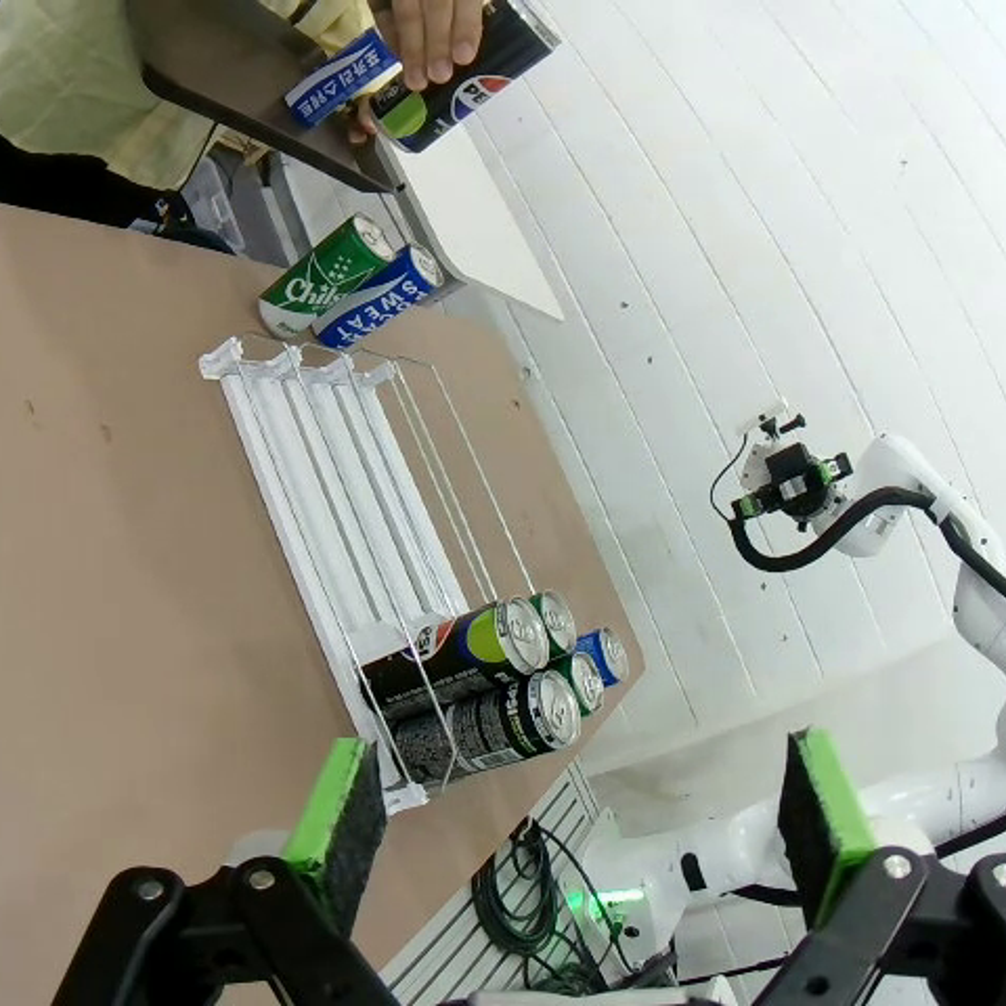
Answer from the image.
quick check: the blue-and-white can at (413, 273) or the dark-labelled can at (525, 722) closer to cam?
dark-labelled can
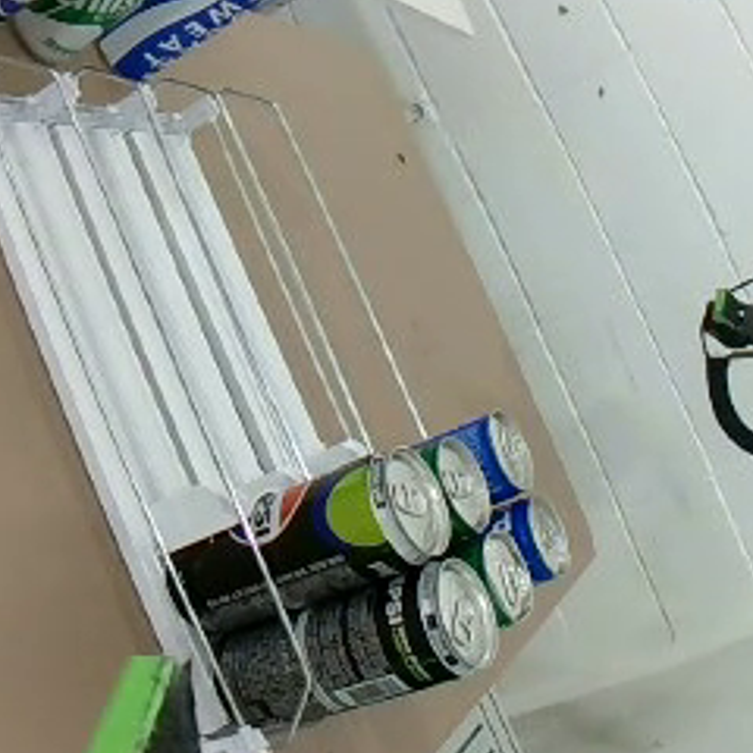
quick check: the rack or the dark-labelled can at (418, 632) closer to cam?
dark-labelled can
